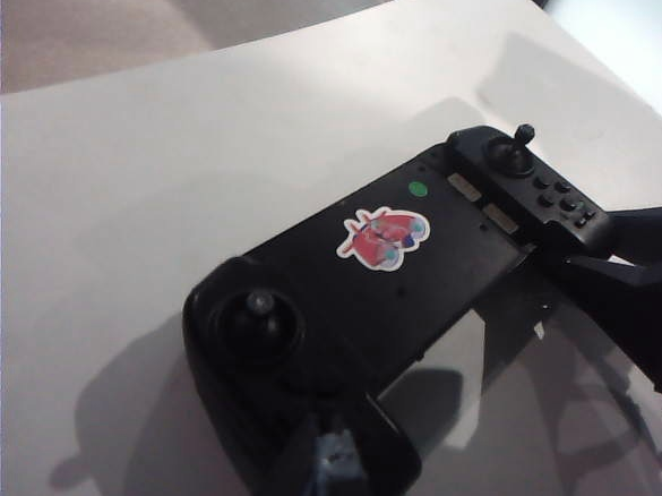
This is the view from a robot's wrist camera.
camera to the green light at (419,188) distance pls
(A) 0.266m
(B) 0.564m
(A) 0.266m
Find: distance between gripper tips and the red-and-white cartoon sticker at (383,234).
(A) 0.151m
(B) 0.090m
(A) 0.151m
How far must I translate sideways so my jaws align with the green light at (419,188)?
(A) 0.032m right
(B) 0.032m left
(A) 0.032m right
